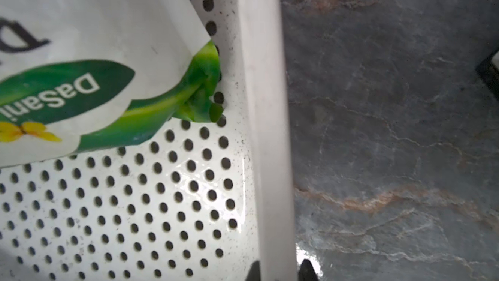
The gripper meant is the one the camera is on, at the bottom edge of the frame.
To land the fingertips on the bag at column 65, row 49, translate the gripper 65 mm to the left, 75 mm up and 15 mm forward.
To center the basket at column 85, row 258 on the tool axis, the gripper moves 132 mm to the left and 60 mm down.
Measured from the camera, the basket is 171 mm away.
